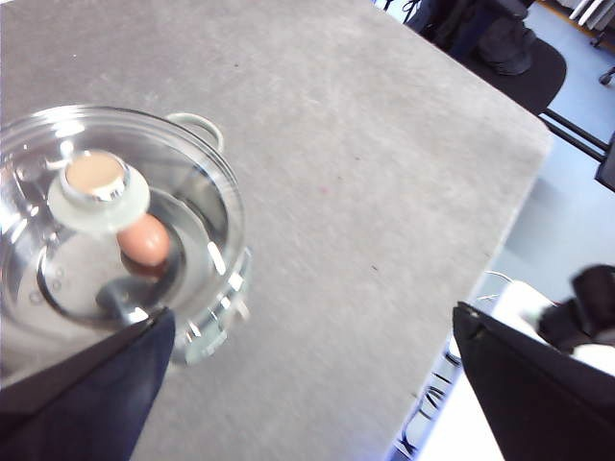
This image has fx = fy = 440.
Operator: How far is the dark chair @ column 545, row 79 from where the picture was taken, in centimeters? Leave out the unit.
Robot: 157.5
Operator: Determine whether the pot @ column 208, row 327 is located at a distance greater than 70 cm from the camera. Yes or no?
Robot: No.
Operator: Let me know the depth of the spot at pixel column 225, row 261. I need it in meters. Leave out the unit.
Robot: 0.386
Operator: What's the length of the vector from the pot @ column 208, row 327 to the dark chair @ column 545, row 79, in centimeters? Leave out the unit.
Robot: 164.0
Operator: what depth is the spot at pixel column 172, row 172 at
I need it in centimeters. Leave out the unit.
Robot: 44.8
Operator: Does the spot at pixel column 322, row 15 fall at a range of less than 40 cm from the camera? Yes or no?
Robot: No.
